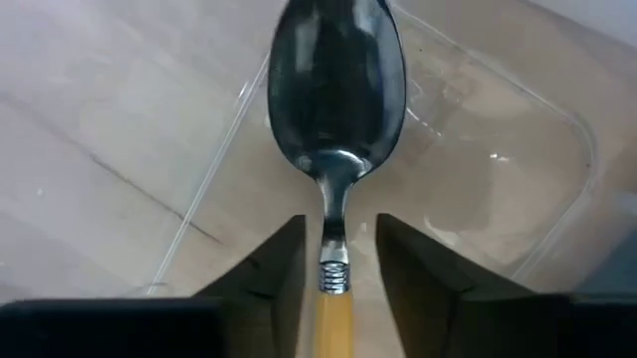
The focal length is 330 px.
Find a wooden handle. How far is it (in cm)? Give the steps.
Pixel: (334, 317)
Endpoints: (317, 324), (352, 324)
Size in the image = 352 - 317 = 35 px
Actual size: about 1.3 cm
Depth = focal length * actual size / size in the image = 330 * 1.3 / 35 = 12.3 cm
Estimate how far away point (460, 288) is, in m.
0.06
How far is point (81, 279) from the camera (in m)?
0.13
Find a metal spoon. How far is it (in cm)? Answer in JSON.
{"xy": [336, 83], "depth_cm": 9.2}
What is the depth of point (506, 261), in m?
0.12
